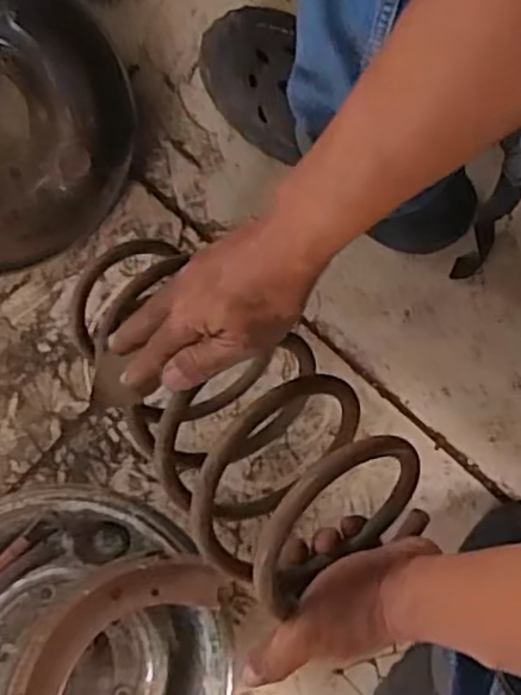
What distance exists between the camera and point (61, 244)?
2.228 ft

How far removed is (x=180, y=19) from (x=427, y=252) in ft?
1.061

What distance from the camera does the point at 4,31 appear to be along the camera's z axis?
2.118 ft

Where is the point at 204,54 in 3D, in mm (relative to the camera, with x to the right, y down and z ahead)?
(-49, -262, 646)

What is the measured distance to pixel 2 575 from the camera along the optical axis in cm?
62.4

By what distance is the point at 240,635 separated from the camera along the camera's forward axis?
0.641m

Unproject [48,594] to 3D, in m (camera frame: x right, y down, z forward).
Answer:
(-0.166, 0.193, 0.622)

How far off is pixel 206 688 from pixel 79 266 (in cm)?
36.8

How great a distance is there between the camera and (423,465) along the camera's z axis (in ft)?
2.138

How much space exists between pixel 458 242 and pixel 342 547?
295 millimetres

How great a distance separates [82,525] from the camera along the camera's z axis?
0.638 m

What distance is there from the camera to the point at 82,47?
2.176 feet

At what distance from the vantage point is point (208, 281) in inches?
17.15

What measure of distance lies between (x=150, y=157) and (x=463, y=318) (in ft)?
1.053

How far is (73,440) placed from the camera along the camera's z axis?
2.208 ft

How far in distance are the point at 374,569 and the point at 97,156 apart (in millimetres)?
423

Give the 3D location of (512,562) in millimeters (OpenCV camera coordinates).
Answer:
(120, 101, 358)
